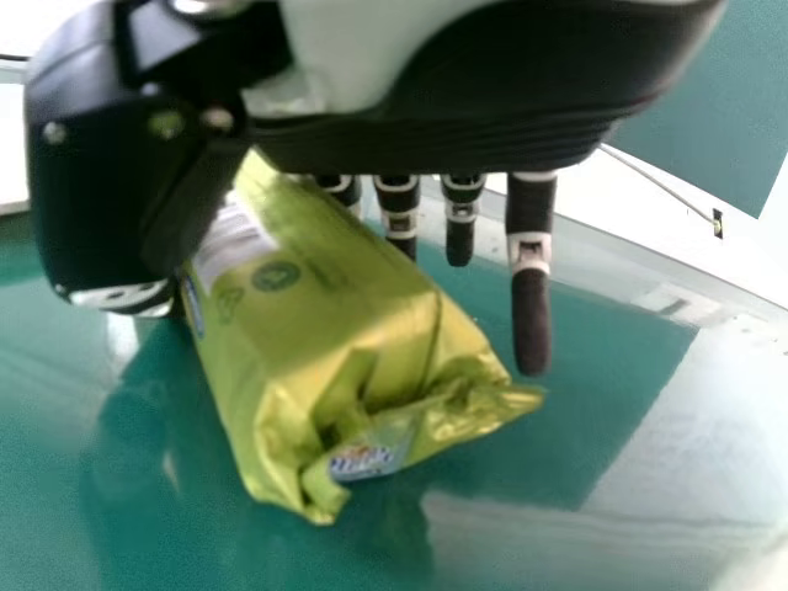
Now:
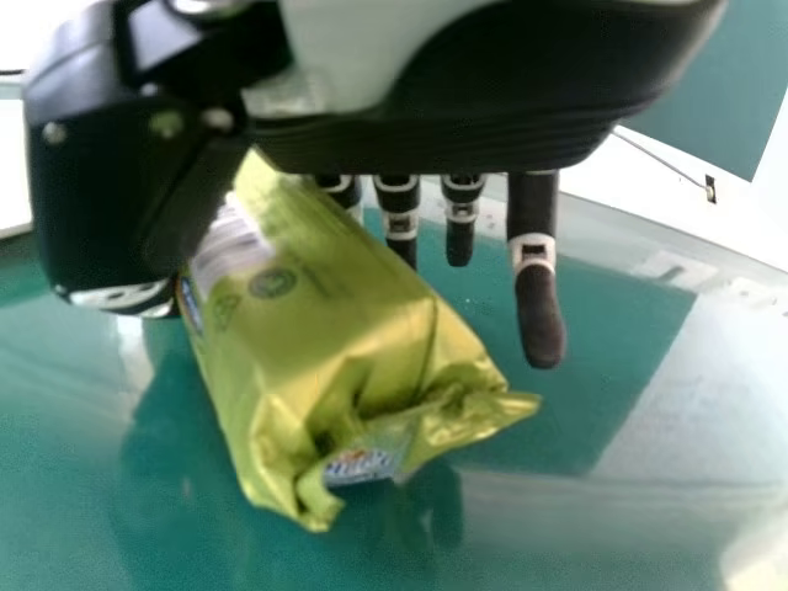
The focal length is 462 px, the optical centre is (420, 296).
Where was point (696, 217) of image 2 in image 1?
[702, 251]
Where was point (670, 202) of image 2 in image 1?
[675, 235]
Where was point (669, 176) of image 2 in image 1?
[676, 209]
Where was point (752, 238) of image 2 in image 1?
[756, 276]
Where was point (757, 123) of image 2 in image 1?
[767, 161]
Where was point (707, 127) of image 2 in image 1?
[717, 162]
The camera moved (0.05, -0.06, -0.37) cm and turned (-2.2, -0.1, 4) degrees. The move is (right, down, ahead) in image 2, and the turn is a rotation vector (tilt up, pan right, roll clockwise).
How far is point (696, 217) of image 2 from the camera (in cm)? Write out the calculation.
In image 1: (702, 251)
Lens distortion: too large to triangulate
Depth by eye ≈ 57.4 cm
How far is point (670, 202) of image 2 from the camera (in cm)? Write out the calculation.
In image 1: (675, 235)
Lens distortion: too large to triangulate
Depth by eye ≈ 56.8 cm
